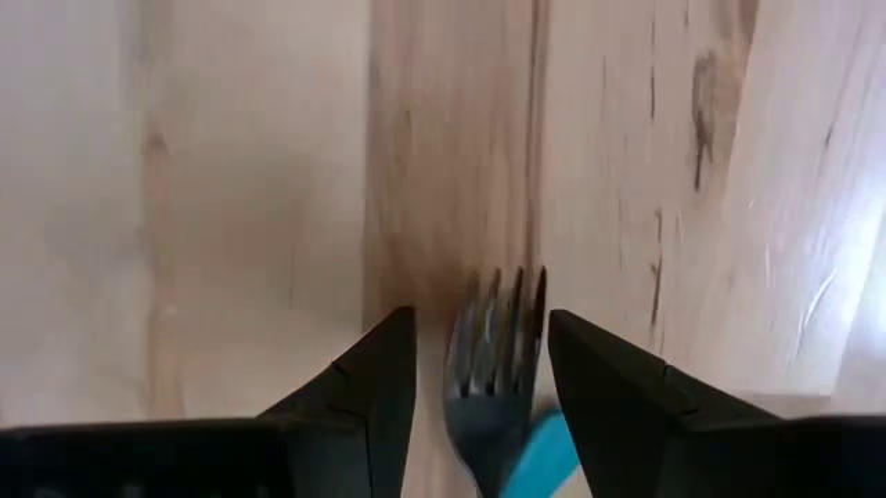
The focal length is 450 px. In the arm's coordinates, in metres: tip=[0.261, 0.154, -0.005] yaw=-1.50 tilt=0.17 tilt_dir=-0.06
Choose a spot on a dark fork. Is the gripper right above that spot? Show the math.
Dark fork: pixel (496, 338)
Spot straight below the gripper: (492, 316)
Offset right in the image ≈ 0.001 m
Offset up in the image ≈ -0.006 m
Image right, in the arm's axes = (cos(yaw), sin(yaw)) = (cos(-1.50), sin(-1.50)) = (0.071, -0.997)
Image up, in the arm's axes = (-sin(yaw), cos(yaw)) = (0.997, 0.071)
Move = offset right × image right + offset up × image up = 0.001 × (0.071, -0.997) + (-0.006) × (0.997, 0.071) = (-0.006, -0.001) m
Goal = tip + move = (0.261, 0.154) + (-0.006, -0.001) = (0.255, 0.153) m
Distance to move = √((-0.006)² + (-0.001)²) = 0.006 m
Lined up (within 0.02 m)? 0.006 < 0.02, so yes
